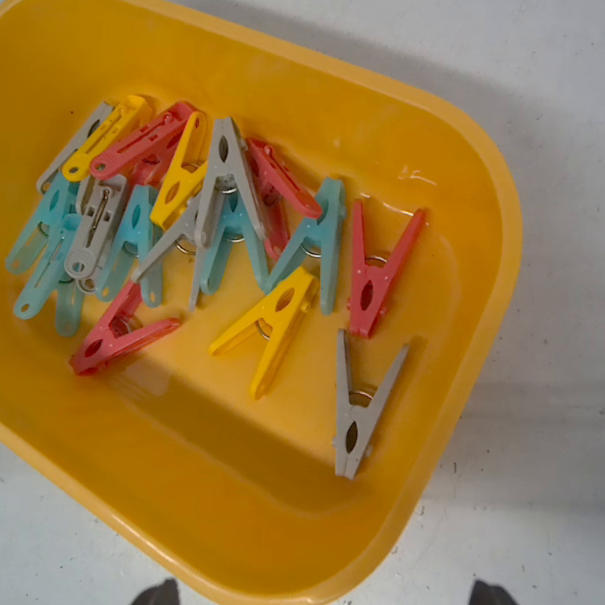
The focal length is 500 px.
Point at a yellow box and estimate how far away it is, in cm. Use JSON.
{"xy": [204, 469], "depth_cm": 22.4}
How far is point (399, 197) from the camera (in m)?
0.223
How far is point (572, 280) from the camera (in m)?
0.205
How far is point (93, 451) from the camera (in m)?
0.196
